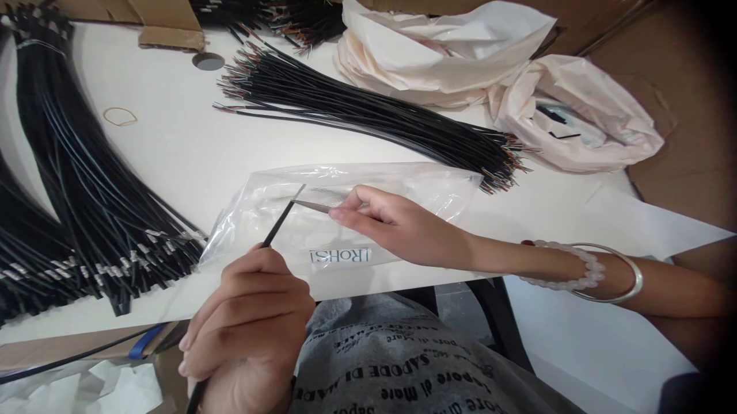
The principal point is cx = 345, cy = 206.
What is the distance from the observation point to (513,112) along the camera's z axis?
1.025 ft

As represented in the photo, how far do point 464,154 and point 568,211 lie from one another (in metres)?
0.24

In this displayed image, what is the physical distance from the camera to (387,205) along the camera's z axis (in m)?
0.13

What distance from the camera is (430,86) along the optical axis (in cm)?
28.3

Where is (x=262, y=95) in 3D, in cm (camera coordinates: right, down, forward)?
(-13.2, -23.5, 29.0)

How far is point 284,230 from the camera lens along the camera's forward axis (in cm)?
25.7

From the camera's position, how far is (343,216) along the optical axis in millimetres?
145

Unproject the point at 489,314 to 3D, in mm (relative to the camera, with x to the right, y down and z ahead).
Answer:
(311, 309, 394)

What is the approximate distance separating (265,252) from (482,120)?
0.49 m

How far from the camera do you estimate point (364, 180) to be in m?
0.19

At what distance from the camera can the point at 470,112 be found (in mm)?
364

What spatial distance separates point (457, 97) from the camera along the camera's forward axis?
332mm

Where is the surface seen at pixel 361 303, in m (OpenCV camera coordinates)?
(0.030, 0.245, 0.349)

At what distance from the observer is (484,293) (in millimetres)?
391

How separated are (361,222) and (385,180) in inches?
3.11

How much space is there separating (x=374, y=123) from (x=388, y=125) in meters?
0.02
